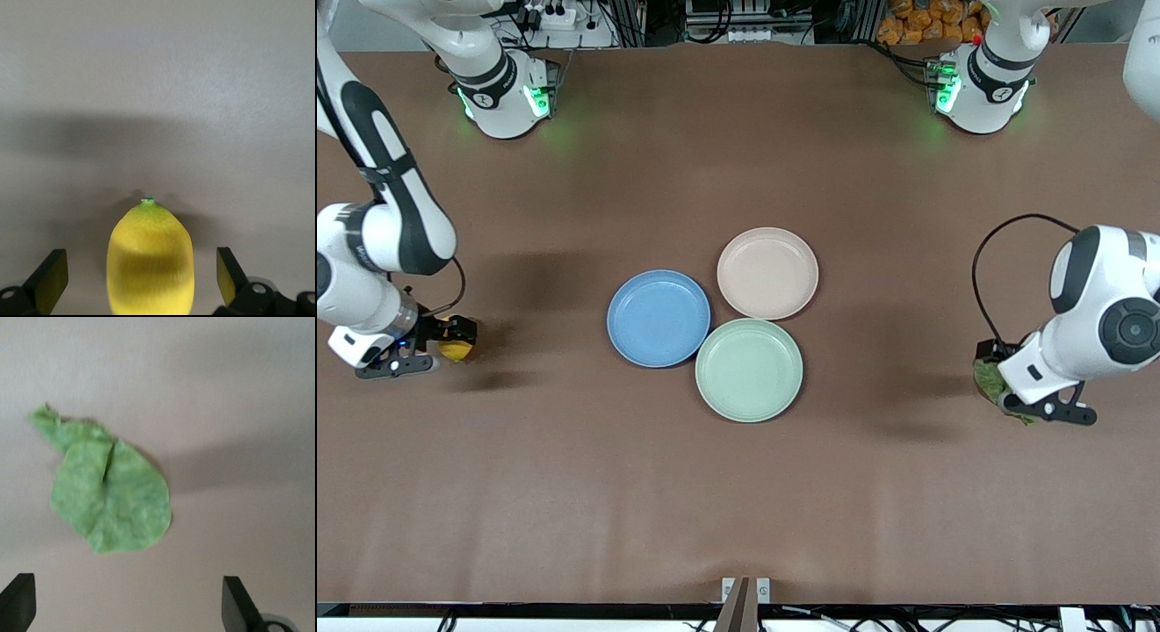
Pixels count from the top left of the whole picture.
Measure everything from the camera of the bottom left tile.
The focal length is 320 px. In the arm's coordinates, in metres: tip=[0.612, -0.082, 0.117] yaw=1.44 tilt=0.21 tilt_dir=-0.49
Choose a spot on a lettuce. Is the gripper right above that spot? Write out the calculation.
Lettuce: at (106, 486)
Spot straight below the gripper: (148, 504)
Error right in the image ≈ -0.035 m
Error up in the image ≈ 0.017 m
Image right, in the arm's axes = (cos(yaw), sin(yaw)) = (cos(1.44), sin(1.44)) = (0.130, 0.991)
Image up, in the arm's axes = (-sin(yaw), cos(yaw)) = (-0.991, 0.130)
Move = error right * image right + error up * image up = -0.035 * (0.130, 0.991) + 0.017 * (-0.991, 0.130) = (-0.021, -0.032) m
New position = tip + move = (0.612, -0.082) + (-0.021, -0.032) = (0.591, -0.114) m
Length of the move = sqrt((-0.021)^2 + (-0.032)^2) = 0.038 m
Lined up (within 0.02 m)? 0.038 >= 0.02, so no
